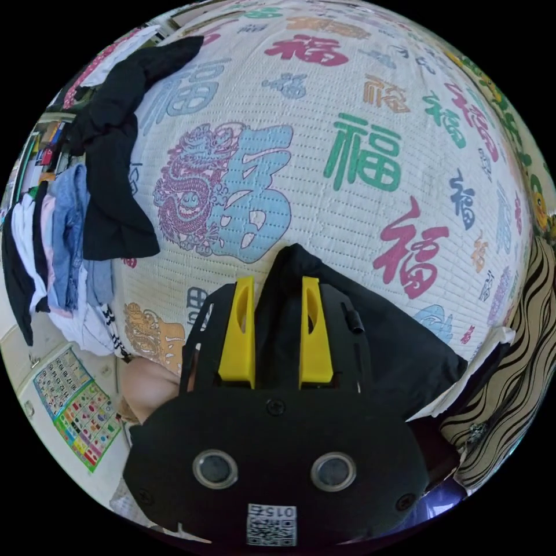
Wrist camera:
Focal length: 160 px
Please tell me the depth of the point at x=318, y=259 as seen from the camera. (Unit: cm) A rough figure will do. 15 cm, roughly.
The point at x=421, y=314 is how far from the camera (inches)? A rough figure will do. 6 in or so.
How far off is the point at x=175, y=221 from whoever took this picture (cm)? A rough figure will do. Its depth is about 15 cm.
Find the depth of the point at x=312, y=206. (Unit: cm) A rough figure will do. The point at x=312, y=206 sits about 14 cm away.
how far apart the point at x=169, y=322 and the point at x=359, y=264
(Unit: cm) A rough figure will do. About 25 cm apart.
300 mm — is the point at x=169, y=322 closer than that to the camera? Yes
